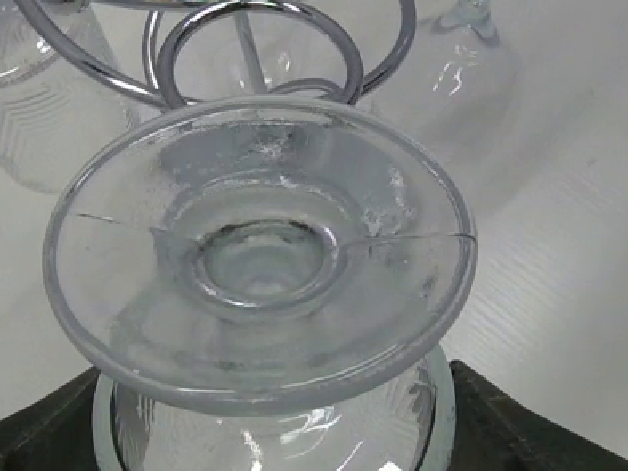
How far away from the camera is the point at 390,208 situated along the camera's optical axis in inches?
4.18

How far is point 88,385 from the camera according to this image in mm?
115

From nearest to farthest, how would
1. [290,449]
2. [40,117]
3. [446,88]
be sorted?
[290,449]
[40,117]
[446,88]

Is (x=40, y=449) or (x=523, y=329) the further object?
(x=523, y=329)

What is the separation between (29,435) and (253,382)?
0.037 metres

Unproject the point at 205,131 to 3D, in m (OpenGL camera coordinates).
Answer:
(-0.020, 0.019, -0.116)

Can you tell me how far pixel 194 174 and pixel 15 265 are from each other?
1.147 feet

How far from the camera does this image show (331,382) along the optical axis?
0.284ft

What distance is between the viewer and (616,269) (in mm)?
382

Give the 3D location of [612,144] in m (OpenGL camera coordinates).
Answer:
(0.200, 0.061, -0.421)

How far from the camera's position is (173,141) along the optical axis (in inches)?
4.52

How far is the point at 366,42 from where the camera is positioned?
474mm

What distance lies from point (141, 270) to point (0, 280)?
1.174 feet

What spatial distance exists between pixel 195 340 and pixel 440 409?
0.179ft

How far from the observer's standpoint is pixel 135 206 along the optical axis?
0.107 meters

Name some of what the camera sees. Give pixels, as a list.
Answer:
- glass [259,265]

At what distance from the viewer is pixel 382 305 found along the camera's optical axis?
9.5 cm

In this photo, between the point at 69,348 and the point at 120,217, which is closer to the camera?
the point at 120,217
